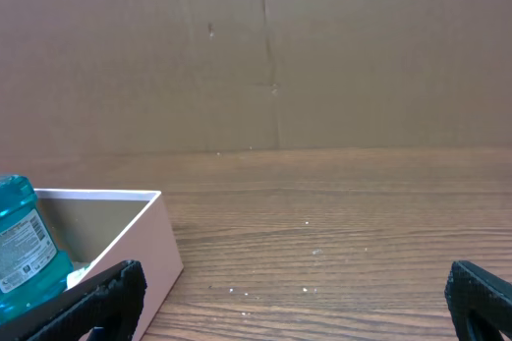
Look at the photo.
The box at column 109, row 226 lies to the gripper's left.
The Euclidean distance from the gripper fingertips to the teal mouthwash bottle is 332 millimeters.
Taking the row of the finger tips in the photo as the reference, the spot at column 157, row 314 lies below it.
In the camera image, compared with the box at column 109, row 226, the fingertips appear lower.
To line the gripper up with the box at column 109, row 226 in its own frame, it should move 198 millimeters left and 134 millimeters down.
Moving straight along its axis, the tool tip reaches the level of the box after 210 millimeters.
